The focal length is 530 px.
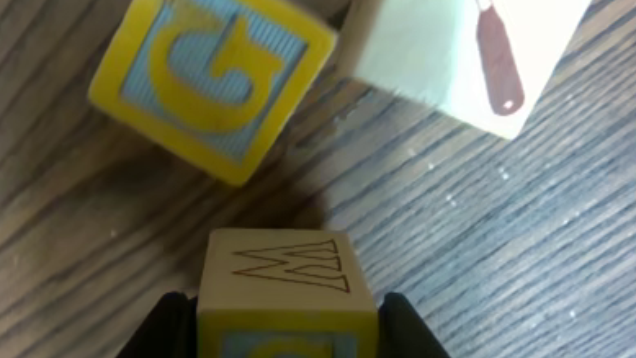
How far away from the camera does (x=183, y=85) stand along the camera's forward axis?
0.264ft

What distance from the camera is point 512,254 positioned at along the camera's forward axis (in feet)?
0.431

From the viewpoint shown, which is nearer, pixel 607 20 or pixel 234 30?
pixel 234 30

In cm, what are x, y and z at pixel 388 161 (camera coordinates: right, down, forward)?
(1.5, -0.4, 12.0)

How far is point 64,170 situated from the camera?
0.117 metres

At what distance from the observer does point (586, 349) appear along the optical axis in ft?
0.469

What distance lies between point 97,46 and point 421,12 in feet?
0.223

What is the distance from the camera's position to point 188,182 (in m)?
0.119

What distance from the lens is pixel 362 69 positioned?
0.271 feet

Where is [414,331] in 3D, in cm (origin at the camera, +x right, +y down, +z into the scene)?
(1.4, 2.2, 8.2)

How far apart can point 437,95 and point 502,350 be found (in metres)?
0.085

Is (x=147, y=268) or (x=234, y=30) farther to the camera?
(x=147, y=268)

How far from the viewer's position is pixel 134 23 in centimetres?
7.7

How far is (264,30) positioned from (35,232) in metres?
0.082

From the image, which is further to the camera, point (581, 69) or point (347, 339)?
point (581, 69)

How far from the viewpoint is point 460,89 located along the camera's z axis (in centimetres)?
8.4

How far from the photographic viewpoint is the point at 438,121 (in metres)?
0.118

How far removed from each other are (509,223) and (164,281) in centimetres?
8.3

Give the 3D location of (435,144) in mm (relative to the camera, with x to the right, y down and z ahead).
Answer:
(26, -8, 120)

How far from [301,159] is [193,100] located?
4.1cm

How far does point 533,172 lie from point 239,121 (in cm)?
7.3
